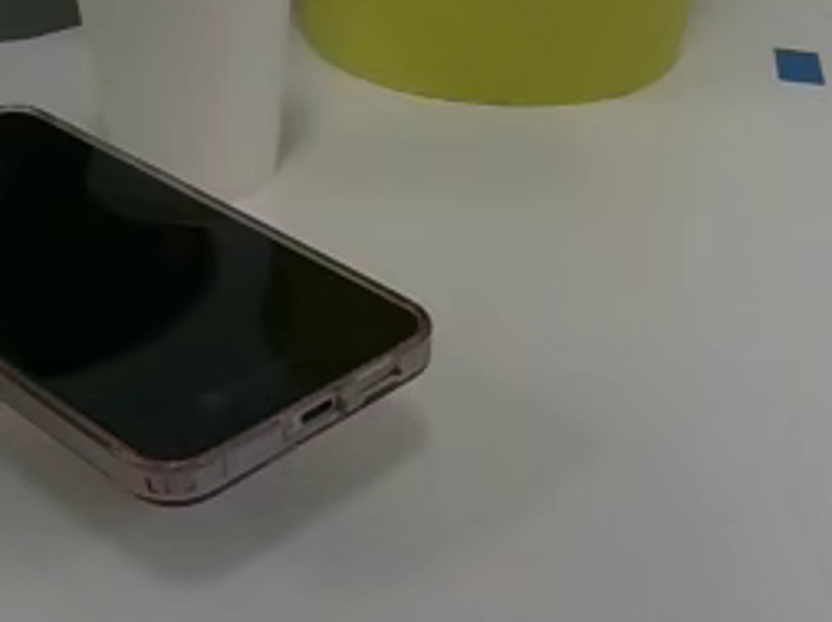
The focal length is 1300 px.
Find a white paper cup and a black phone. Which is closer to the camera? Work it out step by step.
White paper cup: pixel (182, 11), depth: about 35.9 cm
Black phone: pixel (97, 294), depth: about 28.6 cm
Depths: 28.6 < 35.9
Closer to the camera: black phone
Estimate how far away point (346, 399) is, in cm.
26.8
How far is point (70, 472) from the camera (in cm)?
29.9
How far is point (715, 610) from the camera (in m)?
0.28
